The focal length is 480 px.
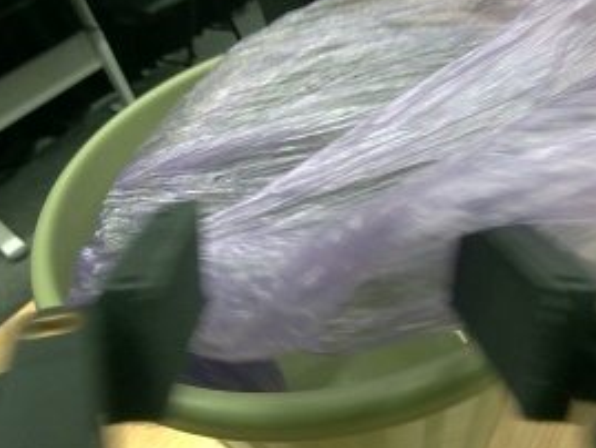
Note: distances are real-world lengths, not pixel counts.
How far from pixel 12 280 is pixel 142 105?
1.523m

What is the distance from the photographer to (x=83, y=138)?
2055mm

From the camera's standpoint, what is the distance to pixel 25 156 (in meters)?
2.005

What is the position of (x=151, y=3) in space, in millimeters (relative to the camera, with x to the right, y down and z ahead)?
(-551, -830, 1808)

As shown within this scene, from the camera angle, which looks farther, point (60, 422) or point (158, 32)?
point (158, 32)

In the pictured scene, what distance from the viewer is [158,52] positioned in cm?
226.1

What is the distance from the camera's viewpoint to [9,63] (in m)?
1.847

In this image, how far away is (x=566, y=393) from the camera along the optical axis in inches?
2.89

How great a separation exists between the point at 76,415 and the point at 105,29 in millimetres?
2278

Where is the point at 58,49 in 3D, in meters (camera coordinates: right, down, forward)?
(-0.954, -0.693, 1.904)

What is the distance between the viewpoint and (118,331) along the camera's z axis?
2.89 inches

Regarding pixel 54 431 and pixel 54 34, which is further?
pixel 54 34

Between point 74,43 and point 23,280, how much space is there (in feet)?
3.331

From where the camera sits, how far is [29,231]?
1.660m

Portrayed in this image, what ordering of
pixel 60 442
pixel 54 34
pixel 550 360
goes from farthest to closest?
pixel 54 34 > pixel 550 360 > pixel 60 442

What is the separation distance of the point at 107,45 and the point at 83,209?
1995 millimetres

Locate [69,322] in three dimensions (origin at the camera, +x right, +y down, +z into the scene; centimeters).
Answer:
(-3.4, 1.5, 7.0)

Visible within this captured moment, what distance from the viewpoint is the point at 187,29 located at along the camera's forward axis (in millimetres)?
2151

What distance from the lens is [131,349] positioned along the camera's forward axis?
2.94 inches

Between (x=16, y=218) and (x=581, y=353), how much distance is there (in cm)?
197.9

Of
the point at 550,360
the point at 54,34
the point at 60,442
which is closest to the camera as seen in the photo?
the point at 60,442

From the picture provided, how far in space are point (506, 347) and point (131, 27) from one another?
2358 millimetres

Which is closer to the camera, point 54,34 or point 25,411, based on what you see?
point 25,411
